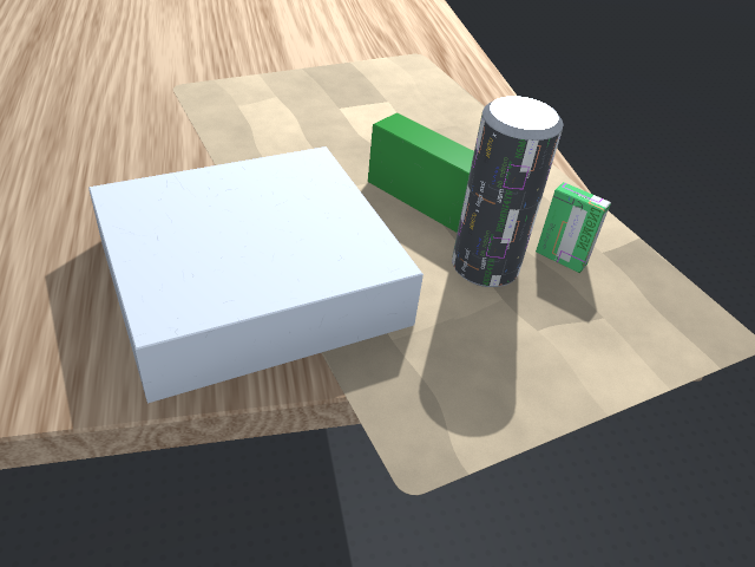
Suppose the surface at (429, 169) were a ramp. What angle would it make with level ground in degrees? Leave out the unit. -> 90
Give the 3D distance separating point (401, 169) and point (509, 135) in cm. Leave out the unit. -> 15.5
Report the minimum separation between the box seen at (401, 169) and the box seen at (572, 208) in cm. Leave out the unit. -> 5.6
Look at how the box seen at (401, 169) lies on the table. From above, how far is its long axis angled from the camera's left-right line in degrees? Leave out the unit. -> 41
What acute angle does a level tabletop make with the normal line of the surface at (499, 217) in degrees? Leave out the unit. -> 0
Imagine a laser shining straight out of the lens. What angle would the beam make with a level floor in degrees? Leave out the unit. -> 42
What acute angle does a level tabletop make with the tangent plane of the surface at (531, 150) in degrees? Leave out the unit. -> 90
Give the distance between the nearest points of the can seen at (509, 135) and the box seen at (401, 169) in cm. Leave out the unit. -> 1.7
